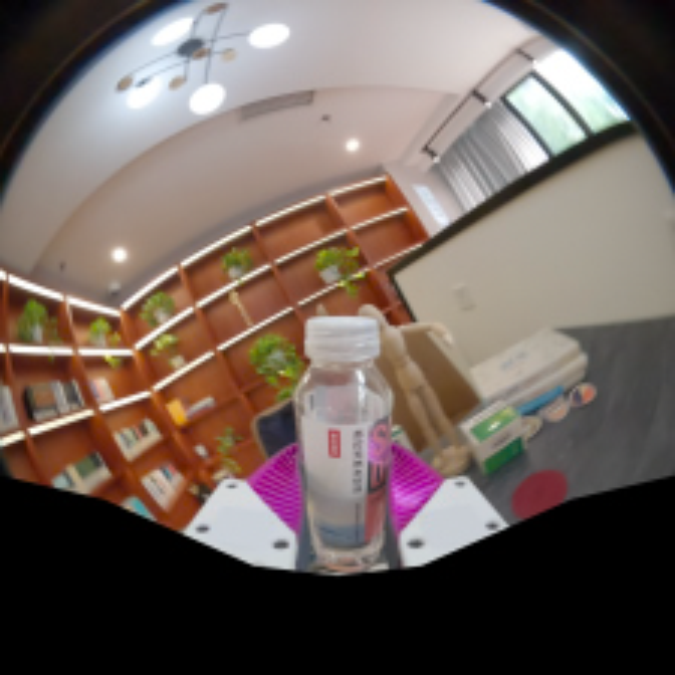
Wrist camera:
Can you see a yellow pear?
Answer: no
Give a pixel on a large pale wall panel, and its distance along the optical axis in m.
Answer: x=528, y=272, 0.59 metres
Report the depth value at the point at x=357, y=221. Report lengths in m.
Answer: 2.54 metres
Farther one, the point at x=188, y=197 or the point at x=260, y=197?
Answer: the point at x=260, y=197
